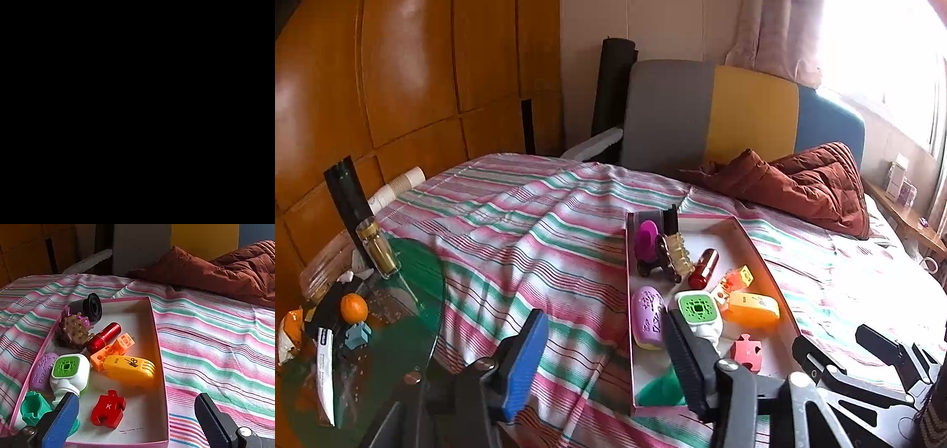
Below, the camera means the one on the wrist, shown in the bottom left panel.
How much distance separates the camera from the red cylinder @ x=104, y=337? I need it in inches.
Approximately 11.2 inches.
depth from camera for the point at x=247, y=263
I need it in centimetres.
Approximately 49.1 centimetres.
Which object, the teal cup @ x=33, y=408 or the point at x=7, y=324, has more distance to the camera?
The point at x=7, y=324.
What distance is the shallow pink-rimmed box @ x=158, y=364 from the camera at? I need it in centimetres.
Approximately 24.0 centimetres.
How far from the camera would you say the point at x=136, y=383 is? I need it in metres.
Approximately 0.231 metres.
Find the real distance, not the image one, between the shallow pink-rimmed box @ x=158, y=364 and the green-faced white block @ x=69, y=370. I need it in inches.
Approximately 4.6 inches.
